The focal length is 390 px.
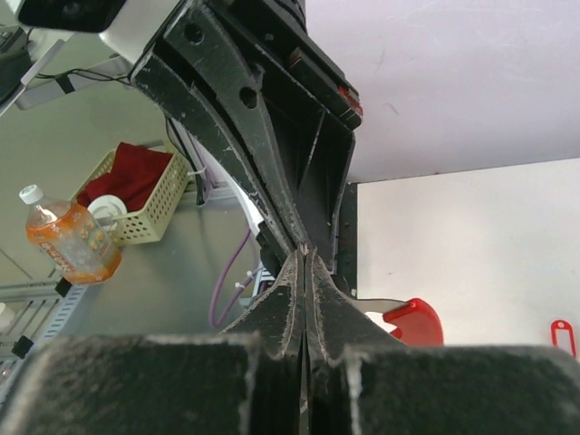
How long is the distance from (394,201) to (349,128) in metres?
0.520

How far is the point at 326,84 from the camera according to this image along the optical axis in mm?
189

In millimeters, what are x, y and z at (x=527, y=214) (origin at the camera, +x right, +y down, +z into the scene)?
(377, -5, 598)

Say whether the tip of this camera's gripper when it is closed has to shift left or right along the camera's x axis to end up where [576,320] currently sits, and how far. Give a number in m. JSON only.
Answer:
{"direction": "right", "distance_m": 0.346}

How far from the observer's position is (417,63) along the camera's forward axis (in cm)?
65.5

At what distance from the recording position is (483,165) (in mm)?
767

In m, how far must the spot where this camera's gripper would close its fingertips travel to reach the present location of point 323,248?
0.022

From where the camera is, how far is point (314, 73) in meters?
0.185

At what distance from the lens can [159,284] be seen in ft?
2.272

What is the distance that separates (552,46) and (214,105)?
67.0 centimetres

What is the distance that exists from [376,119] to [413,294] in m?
0.348

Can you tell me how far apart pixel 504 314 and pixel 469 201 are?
0.225 meters

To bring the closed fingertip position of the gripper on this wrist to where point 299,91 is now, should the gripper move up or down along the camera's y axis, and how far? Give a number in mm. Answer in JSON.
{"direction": "up", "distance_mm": 76}

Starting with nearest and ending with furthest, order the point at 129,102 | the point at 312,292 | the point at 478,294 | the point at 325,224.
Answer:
the point at 312,292, the point at 325,224, the point at 478,294, the point at 129,102

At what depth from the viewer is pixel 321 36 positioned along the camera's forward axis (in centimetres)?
64.8

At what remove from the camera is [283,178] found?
16.6cm

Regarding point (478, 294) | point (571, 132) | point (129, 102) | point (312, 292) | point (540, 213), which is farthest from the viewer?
point (129, 102)

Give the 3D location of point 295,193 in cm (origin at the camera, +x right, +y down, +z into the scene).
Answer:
(0.3, -1.0, 17.0)

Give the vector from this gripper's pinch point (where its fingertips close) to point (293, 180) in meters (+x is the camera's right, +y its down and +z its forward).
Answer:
(-0.004, -0.033, 0.023)

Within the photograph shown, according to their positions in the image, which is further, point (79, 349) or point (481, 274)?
point (481, 274)

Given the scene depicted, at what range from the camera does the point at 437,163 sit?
2.557ft

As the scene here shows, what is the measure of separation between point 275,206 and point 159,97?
0.072 m

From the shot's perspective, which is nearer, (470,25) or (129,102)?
(470,25)

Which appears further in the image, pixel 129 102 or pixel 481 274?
pixel 129 102

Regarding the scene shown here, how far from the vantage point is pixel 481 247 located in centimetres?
57.5

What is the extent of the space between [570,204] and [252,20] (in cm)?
62.0

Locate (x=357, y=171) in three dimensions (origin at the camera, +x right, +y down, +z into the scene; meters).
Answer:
(0.143, -0.096, 0.818)
